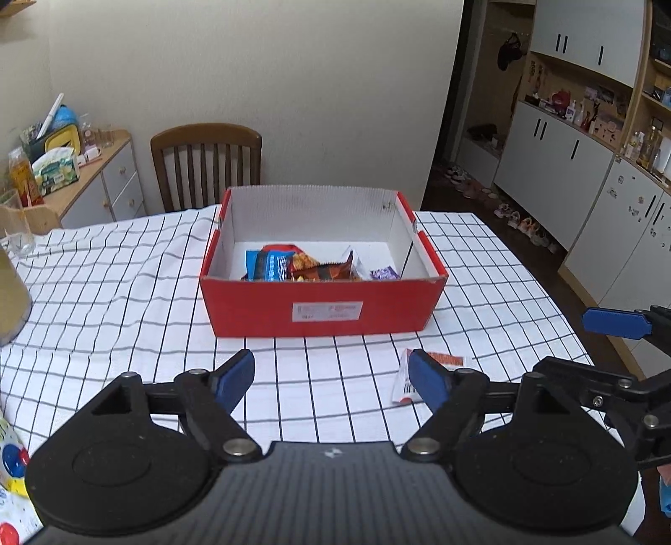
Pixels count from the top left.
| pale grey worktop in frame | no |
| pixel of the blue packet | (x=269, y=265) |
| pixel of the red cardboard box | (x=323, y=308) |
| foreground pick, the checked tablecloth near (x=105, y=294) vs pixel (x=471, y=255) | the checked tablecloth near (x=105, y=294) |
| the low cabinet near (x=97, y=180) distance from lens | 70.6 centimeters |
